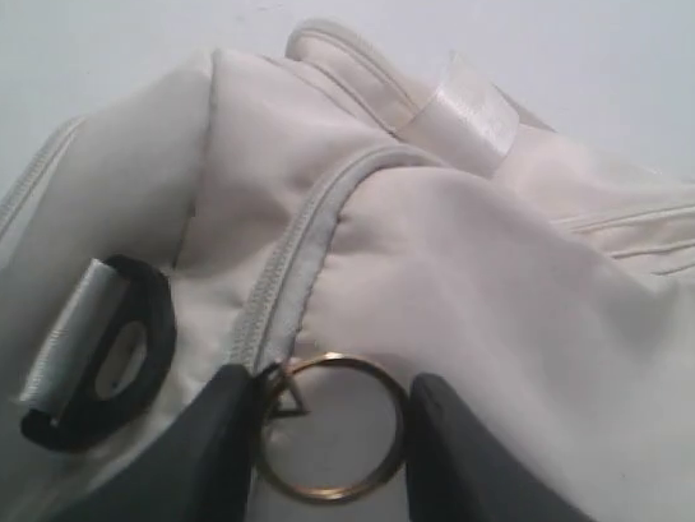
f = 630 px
what depth is the surface at 174,203 at
(in millimeters)
about 178 mm
what depth is the surface at 12,180 at
(in millimeters)
about 363 mm
Which is more close to camera, the surface at 126,272 or the surface at 638,79?
the surface at 126,272
Estimate the camera's range to the surface at 580,84. (in millimeters)
about 472 mm
How far into the scene is the surface at 244,170, counting from the camera in millimeters?
about 175 mm
